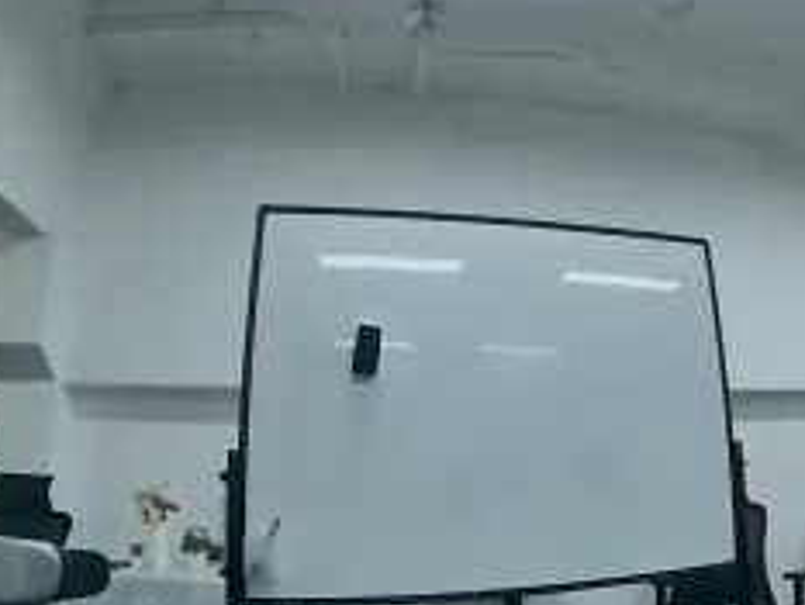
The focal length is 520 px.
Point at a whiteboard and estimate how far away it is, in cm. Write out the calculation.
Position in the image: (481, 402)
Edge pixels: (481, 218), (489, 594)
Size in pixels = √((489 - 481)² + (594 - 218)²) = 376 px
Real size ≈ 94.2 cm
Depth = focal length · real size / size in pixels = 520 · 94.2 / 376 = 130.3 cm
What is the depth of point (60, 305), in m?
2.188
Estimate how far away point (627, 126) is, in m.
3.008
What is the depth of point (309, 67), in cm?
260.8
